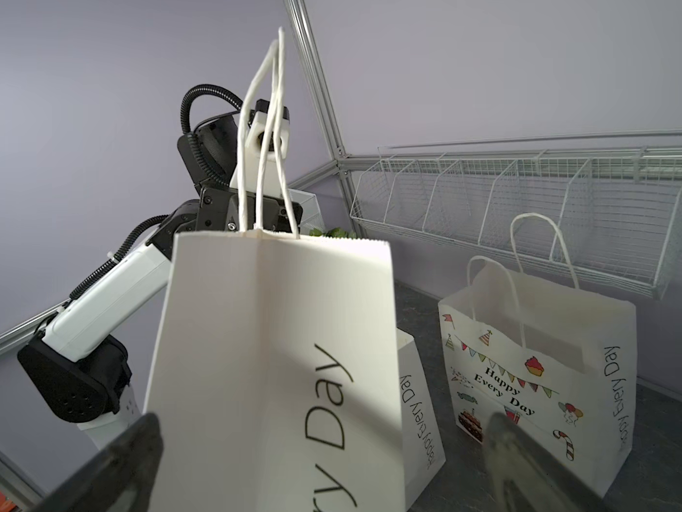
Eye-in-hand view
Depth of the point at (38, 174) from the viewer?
Approximately 596 mm
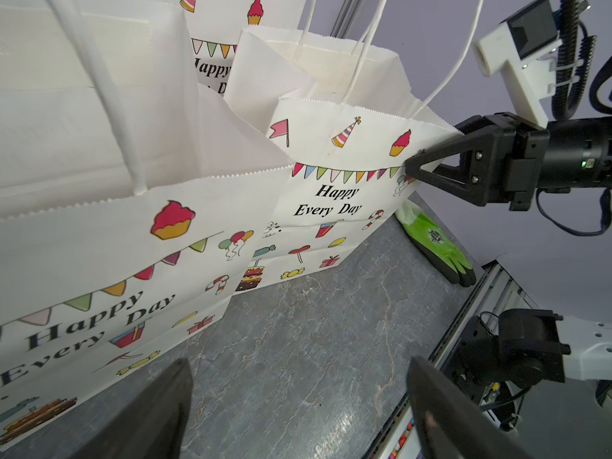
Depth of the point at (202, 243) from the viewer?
Approximately 147 mm
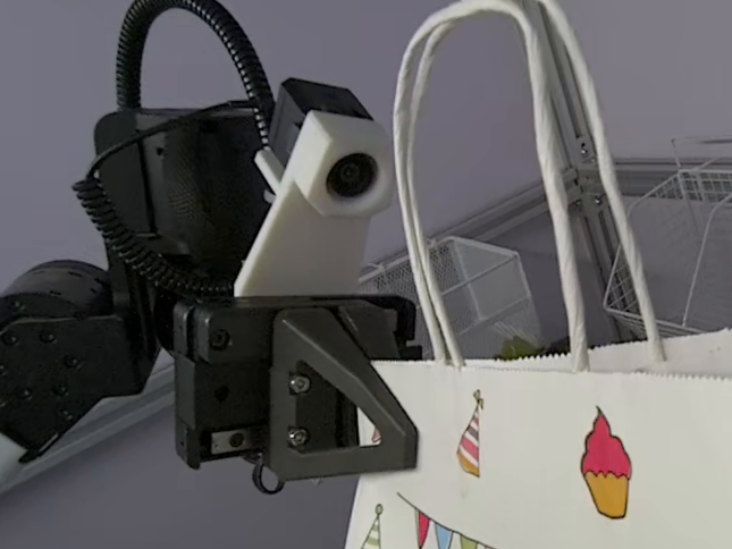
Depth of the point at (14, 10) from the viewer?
Approximately 768 mm
